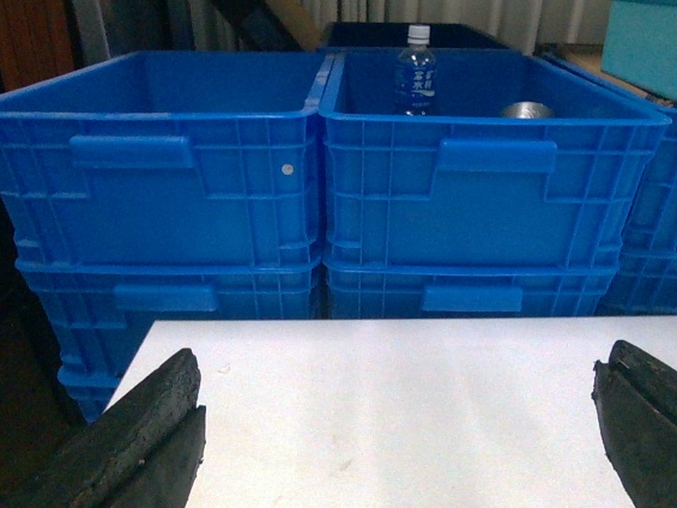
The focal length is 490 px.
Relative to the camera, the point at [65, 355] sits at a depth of 0.592 metres.
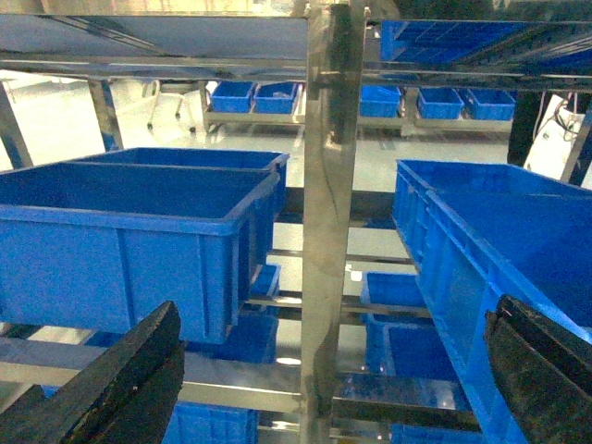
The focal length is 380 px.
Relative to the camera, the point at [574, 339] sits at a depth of 0.082 metres.
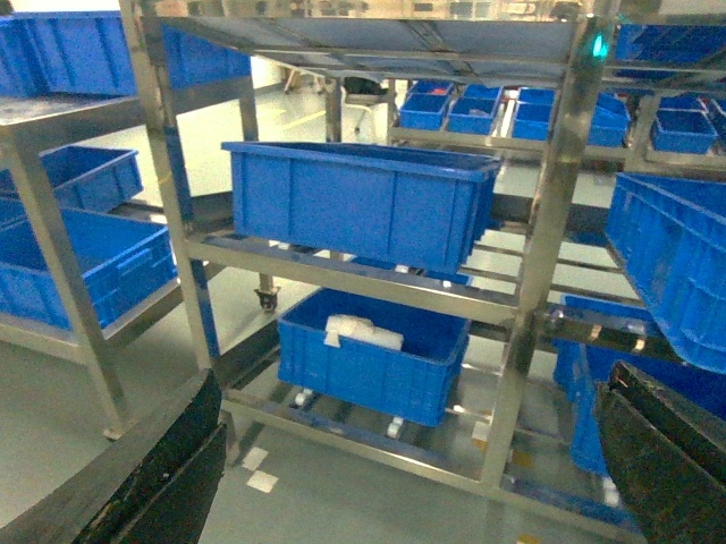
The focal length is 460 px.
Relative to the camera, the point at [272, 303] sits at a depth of 1.860 metres.
